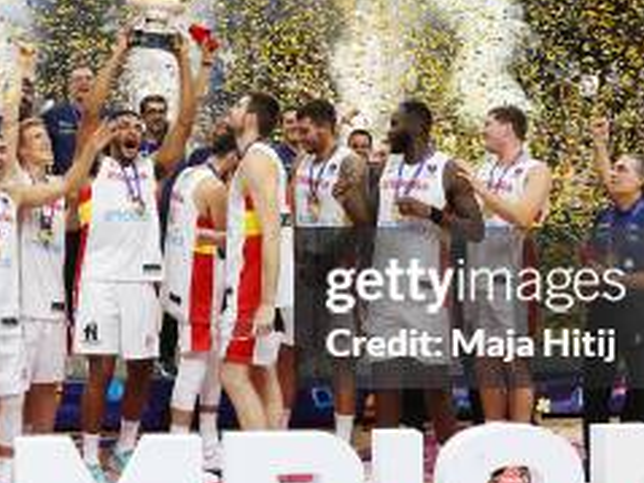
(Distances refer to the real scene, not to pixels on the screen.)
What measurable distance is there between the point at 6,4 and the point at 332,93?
206 inches

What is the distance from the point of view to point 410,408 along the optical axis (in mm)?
9379

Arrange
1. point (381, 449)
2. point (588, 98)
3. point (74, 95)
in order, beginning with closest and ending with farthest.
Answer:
1. point (381, 449)
2. point (74, 95)
3. point (588, 98)

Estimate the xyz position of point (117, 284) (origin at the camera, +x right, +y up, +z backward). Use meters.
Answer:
(-0.93, -0.20, -7.54)

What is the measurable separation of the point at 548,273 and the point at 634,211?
3.25ft

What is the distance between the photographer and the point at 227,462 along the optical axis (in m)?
5.85

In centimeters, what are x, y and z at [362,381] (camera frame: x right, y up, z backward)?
(21, -74, -897)

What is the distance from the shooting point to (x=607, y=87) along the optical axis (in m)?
17.6

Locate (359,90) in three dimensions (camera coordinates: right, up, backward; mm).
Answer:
(437, 1749, -19314)

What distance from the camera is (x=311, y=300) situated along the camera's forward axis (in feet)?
28.1

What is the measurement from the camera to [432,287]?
25.6 ft

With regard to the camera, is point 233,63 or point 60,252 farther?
point 233,63

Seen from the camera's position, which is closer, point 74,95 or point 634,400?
point 634,400

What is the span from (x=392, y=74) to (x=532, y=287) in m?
11.7

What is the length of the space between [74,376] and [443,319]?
8.17 ft

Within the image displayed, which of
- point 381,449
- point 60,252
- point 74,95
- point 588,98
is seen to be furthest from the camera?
point 588,98

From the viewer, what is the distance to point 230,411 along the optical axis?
9306 millimetres

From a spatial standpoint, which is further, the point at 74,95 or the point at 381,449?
the point at 74,95

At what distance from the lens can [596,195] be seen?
15.5 metres

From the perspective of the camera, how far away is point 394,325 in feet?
25.4

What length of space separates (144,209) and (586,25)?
13.7 m

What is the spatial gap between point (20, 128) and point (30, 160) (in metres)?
0.16

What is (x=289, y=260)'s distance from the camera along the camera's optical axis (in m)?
8.30
